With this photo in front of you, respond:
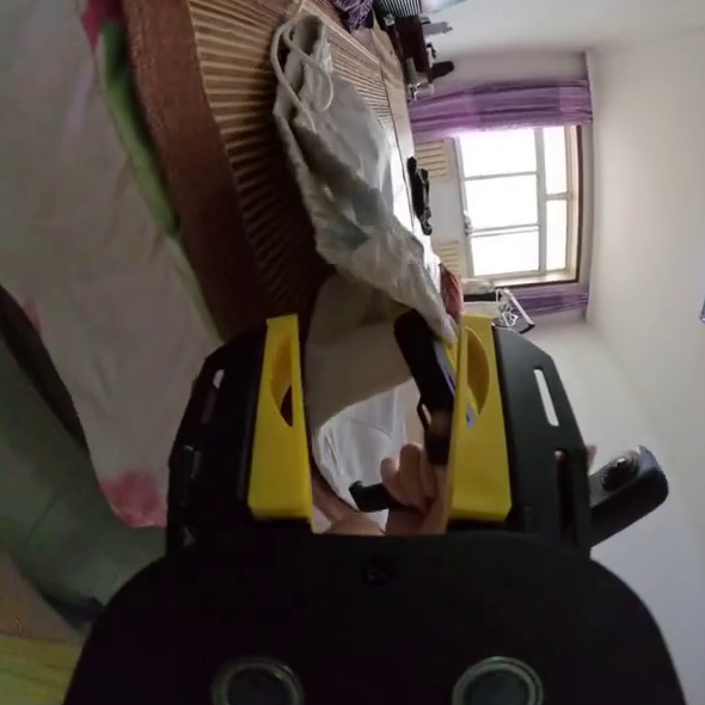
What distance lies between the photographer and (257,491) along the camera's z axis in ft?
0.229

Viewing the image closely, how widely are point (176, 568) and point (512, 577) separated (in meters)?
0.058

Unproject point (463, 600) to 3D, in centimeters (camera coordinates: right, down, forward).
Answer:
(1.7, 4.1, 4.5)

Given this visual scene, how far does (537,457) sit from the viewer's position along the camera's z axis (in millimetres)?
70

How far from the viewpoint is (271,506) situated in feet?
0.221

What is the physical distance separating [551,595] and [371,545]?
0.033 m

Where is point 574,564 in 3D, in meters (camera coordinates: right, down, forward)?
(0.038, 0.039, 0.046)

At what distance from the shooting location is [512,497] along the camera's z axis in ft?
0.214

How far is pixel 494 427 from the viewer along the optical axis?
0.256 feet

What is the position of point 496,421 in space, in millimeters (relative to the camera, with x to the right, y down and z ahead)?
(36, 18, 79)

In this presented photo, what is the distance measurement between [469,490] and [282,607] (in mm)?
44

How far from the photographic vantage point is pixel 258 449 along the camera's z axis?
78 mm

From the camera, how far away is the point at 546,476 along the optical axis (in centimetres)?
6.7

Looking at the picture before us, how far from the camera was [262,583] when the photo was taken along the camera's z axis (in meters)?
0.049

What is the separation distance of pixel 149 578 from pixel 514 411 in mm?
89

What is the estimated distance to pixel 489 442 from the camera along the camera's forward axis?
7.5 cm
